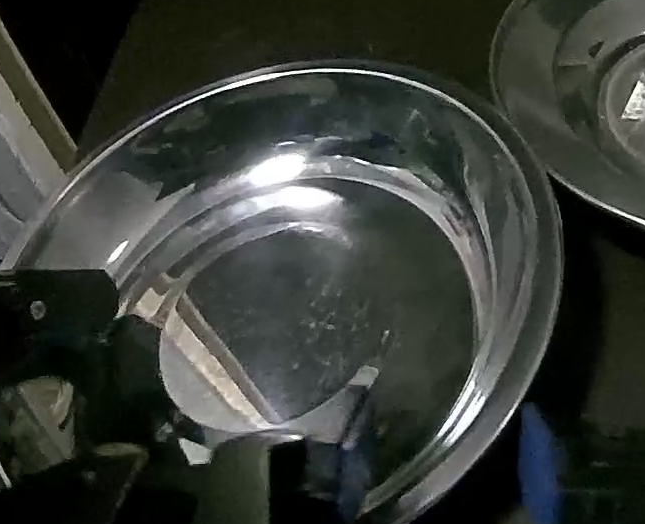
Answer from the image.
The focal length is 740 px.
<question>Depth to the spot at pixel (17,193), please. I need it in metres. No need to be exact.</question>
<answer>Somewhere near 0.89 m.</answer>
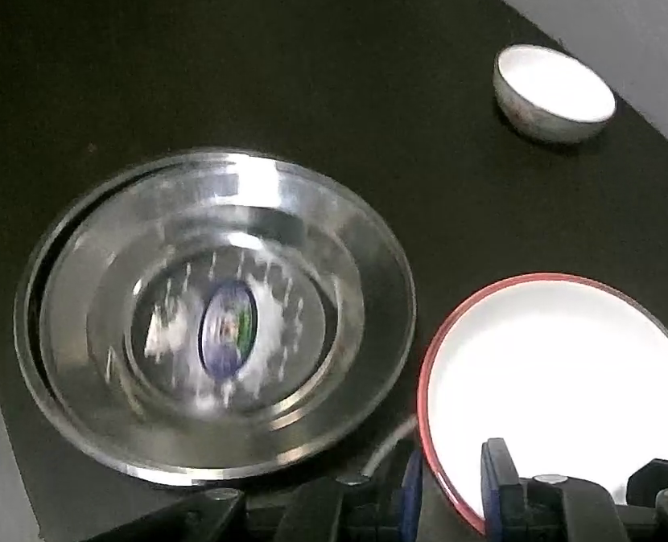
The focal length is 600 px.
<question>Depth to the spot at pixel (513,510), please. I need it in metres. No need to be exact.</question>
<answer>Somewhere near 0.10 m.</answer>
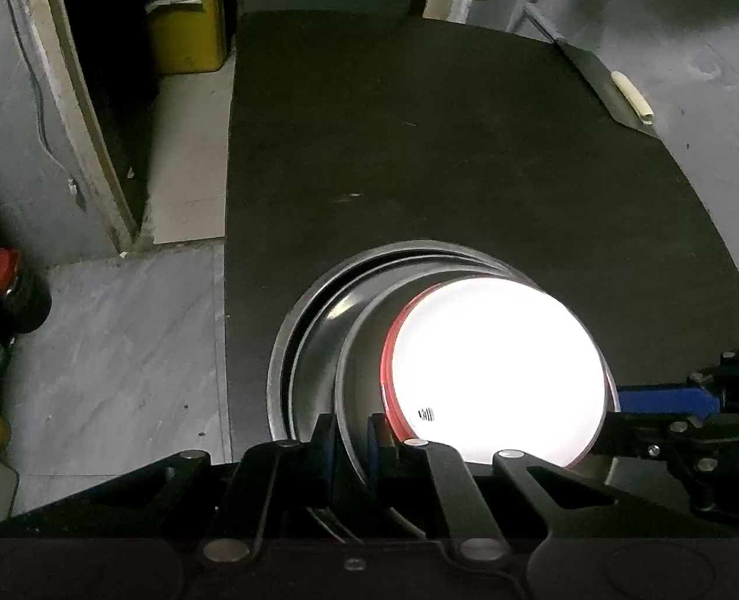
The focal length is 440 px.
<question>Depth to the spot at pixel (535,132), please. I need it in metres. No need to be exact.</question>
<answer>Somewhere near 0.35 m.</answer>
